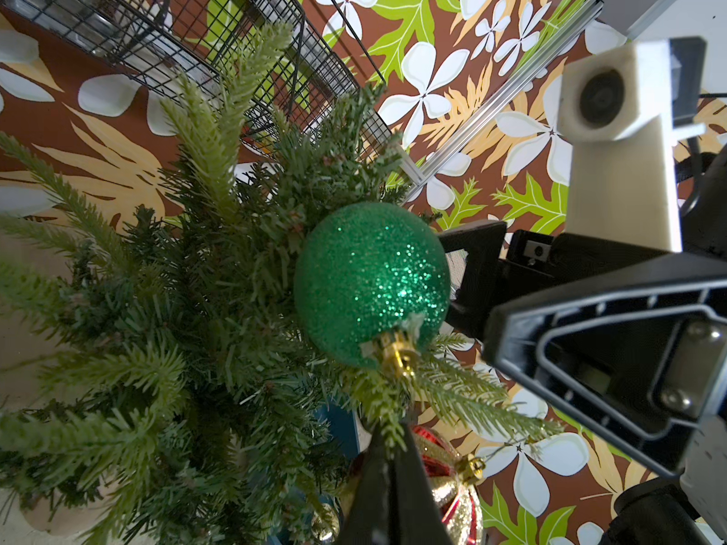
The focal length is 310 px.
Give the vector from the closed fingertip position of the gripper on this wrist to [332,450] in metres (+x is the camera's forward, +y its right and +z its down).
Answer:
(0.107, -0.028, 0.059)

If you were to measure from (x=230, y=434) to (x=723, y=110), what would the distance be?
3.213 feet

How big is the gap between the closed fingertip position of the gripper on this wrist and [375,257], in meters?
0.054

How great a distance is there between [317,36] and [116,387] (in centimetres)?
41.9

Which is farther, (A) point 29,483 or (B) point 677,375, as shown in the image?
(A) point 29,483

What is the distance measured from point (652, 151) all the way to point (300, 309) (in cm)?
14.7

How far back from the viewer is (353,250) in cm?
10.0

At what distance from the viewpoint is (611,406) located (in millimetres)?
87

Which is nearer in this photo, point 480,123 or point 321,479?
point 321,479

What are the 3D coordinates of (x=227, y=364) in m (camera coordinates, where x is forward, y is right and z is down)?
(0.151, -0.063, 0.041)

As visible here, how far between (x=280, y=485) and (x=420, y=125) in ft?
2.332

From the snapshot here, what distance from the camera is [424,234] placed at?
0.347 ft

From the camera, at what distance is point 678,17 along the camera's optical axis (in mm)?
607

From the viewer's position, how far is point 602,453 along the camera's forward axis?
1.998ft

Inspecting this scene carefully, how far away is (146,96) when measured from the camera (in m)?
0.390

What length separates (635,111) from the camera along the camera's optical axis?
107 mm

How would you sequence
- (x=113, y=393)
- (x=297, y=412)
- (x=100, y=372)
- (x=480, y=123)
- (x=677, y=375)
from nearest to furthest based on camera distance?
(x=677, y=375), (x=100, y=372), (x=113, y=393), (x=297, y=412), (x=480, y=123)

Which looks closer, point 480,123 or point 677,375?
point 677,375

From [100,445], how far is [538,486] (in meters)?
0.834

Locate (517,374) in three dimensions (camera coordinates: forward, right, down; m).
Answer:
(0.080, 0.042, 0.026)

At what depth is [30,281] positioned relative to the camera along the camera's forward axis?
12.5 centimetres

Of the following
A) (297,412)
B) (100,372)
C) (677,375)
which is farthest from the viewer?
(297,412)

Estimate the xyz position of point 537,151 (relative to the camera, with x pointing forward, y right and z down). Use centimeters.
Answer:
(71.9, 43.5, -28.3)

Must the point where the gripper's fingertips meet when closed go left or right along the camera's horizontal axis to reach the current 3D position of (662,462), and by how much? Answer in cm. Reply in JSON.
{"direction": "right", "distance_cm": 8.4}

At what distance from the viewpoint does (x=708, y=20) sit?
58.1 cm

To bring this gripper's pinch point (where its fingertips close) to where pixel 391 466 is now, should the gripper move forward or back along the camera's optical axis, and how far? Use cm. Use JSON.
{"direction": "back", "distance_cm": 2.0}
